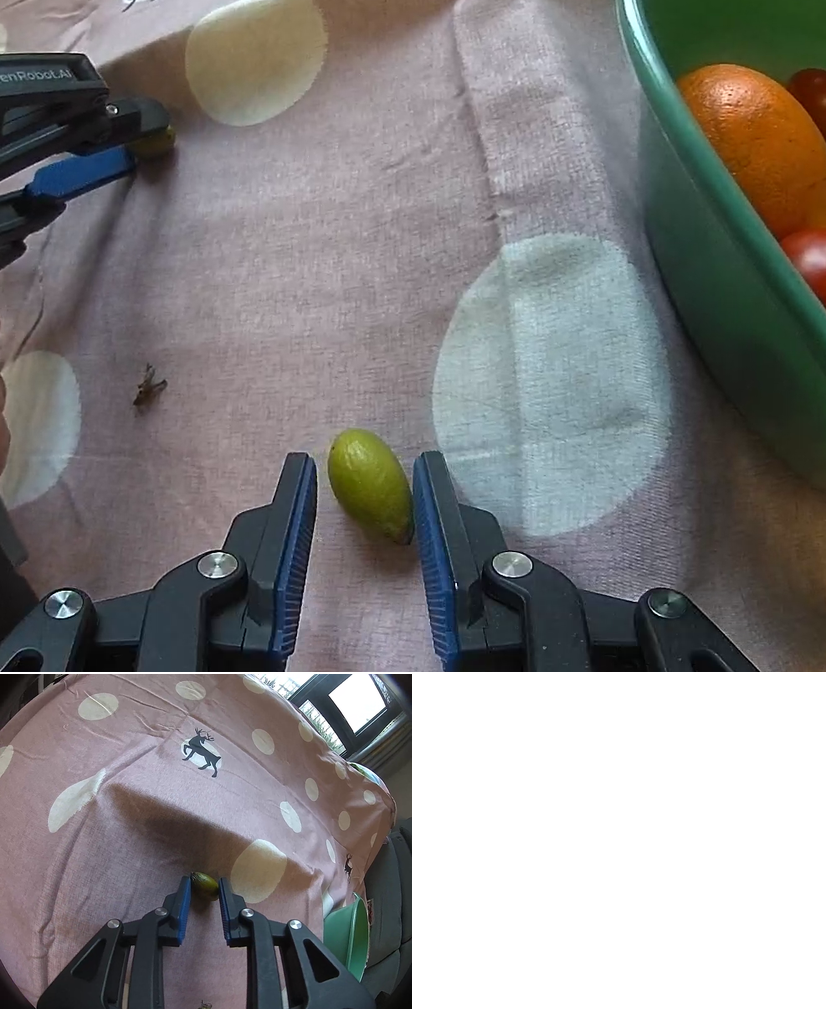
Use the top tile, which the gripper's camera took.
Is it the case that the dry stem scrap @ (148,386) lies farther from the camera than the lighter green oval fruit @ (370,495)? yes
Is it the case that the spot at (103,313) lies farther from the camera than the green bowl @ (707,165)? yes
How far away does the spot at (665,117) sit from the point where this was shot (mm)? 77
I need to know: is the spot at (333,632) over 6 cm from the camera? yes
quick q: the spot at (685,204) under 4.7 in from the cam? yes
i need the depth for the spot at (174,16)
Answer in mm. 215
